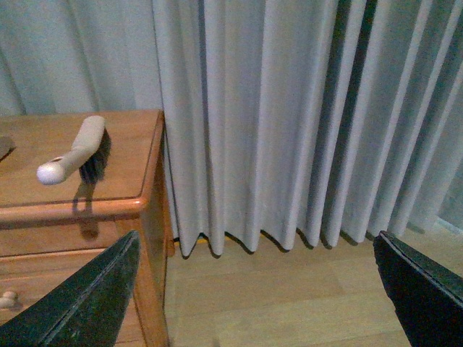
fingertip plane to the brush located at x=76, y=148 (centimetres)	27.0
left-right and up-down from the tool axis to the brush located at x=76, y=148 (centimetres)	21.4 to the left; 8.8 down
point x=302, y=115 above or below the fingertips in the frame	above
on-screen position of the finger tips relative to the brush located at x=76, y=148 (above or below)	below
